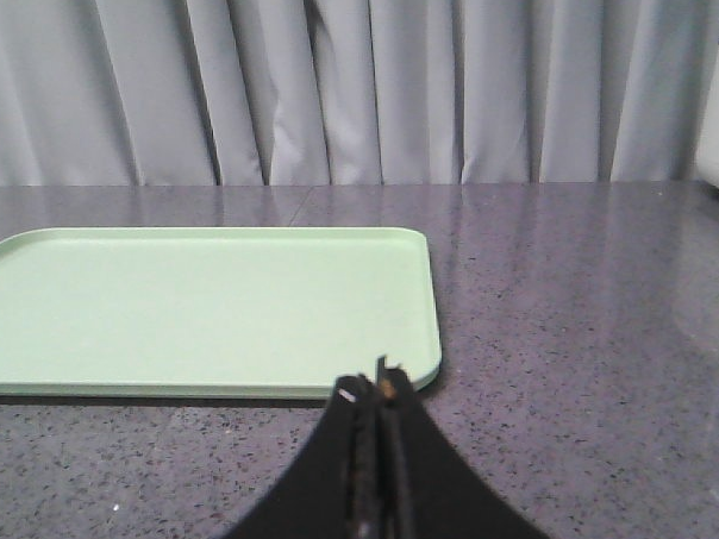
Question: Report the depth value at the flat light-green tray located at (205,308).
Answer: Close to 408 mm.

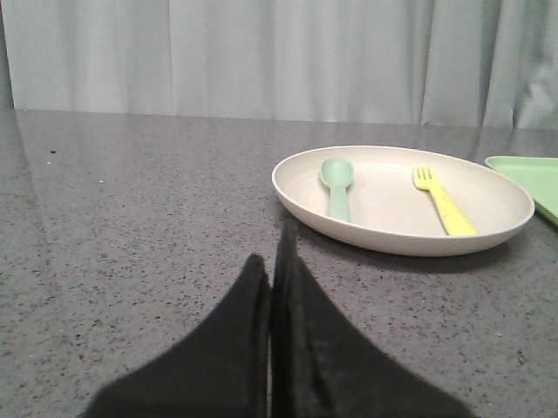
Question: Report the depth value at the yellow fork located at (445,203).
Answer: Close to 396 mm.

